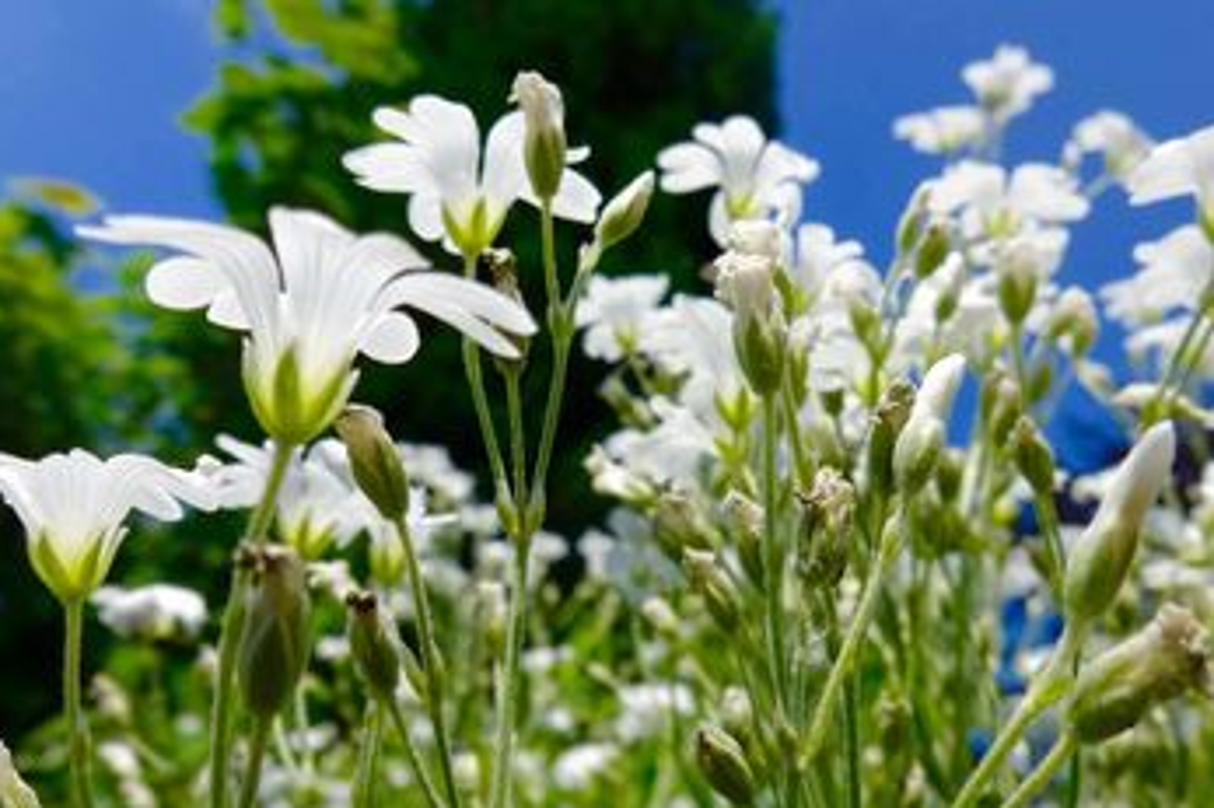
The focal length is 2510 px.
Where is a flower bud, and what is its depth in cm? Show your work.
Position in the image: (1117, 526)
Edge pixels: (1075, 617), (1166, 424)
Size in pixels = √((1166 - 1075)² + (617 - 424)²) = 213 px
Physical size ≈ 1.2 cm
Depth = focal length · physical size / size in pixels = 2510 · 1.2 / 213 = 14.1 cm
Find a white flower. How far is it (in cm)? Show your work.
Position in the image: (313, 306)
Edge pixels: (82, 232), (530, 334)
Size in pixels = √((530 - 82)² + (334 - 232)²) = 459 px
Physical size ≈ 2.4 cm
Depth = focal length · physical size / size in pixels = 2510 · 2.4 / 459 = 13.1 cm
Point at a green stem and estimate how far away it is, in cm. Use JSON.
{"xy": [225, 697], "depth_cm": 12.2}
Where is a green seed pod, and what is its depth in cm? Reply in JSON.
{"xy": [274, 627], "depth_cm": 12.3}
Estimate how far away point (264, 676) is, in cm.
12.4
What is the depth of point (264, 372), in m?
0.134
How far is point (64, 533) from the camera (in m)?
0.143
